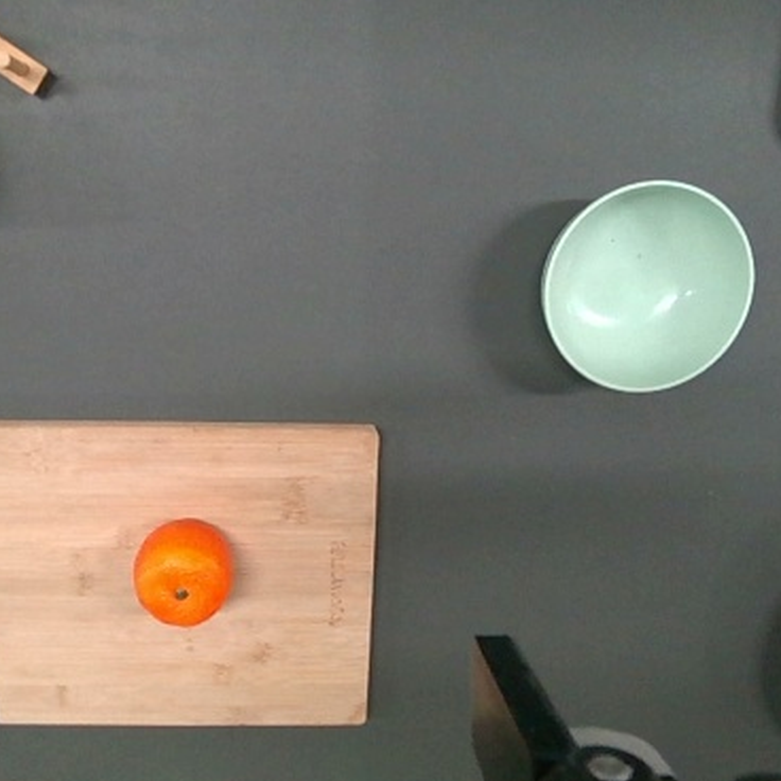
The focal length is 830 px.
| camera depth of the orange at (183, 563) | 21.4 in |
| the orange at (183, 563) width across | 2.6 in |
